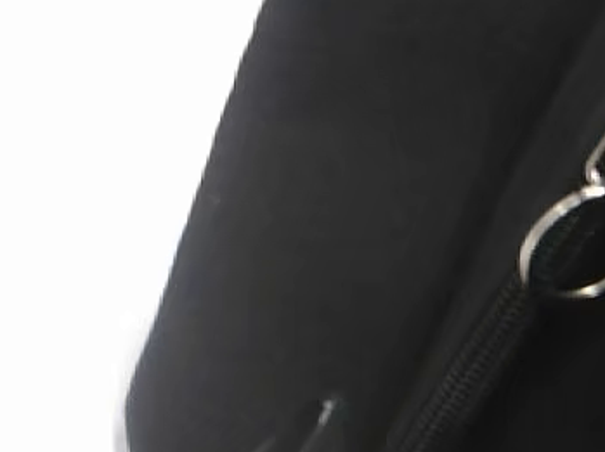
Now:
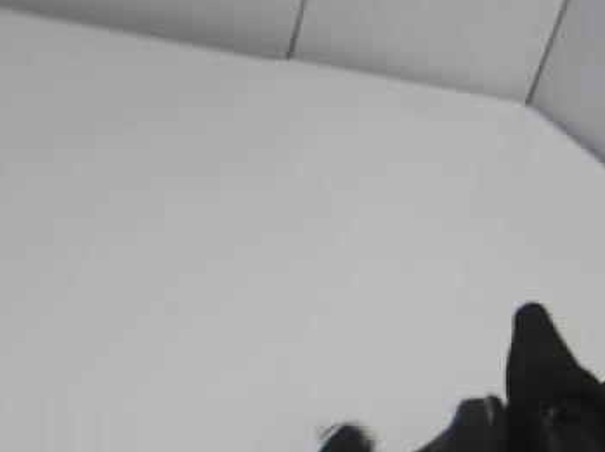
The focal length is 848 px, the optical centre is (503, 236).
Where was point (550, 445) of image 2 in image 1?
on the gripper
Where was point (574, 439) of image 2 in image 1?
on the gripper
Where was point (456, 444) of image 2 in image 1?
on the gripper
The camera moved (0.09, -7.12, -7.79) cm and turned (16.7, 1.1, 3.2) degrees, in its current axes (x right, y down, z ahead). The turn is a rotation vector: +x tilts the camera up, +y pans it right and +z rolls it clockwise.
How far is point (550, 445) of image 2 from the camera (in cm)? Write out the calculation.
In image 1: it moves with the camera, so can't triangulate
Depth by eye ≈ 9.9 cm
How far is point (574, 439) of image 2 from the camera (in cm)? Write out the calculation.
In image 1: it moves with the camera, so can't triangulate
Depth by eye ≈ 10.2 cm
